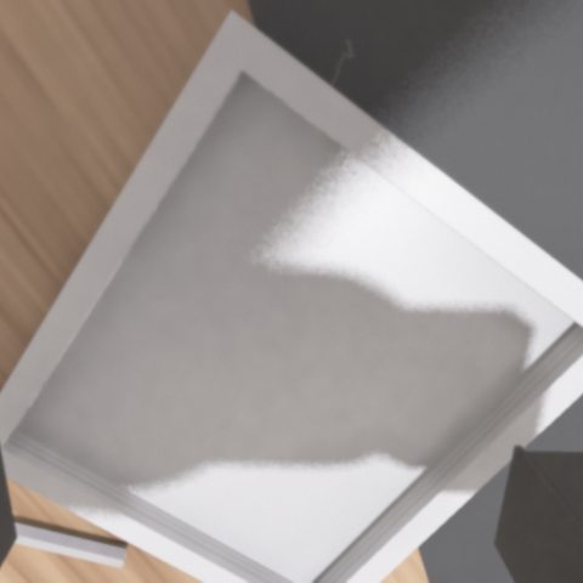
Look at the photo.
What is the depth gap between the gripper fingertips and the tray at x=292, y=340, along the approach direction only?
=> Estimated 21 millimetres.
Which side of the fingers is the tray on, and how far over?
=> I'd say 8 millimetres to the right.
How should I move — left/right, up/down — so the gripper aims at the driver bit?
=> 51 millimetres to the left and 34 millimetres down should do it.
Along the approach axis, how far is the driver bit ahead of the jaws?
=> 22 millimetres from the fingertips.
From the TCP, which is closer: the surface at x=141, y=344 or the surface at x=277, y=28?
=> The closer one is the surface at x=141, y=344.
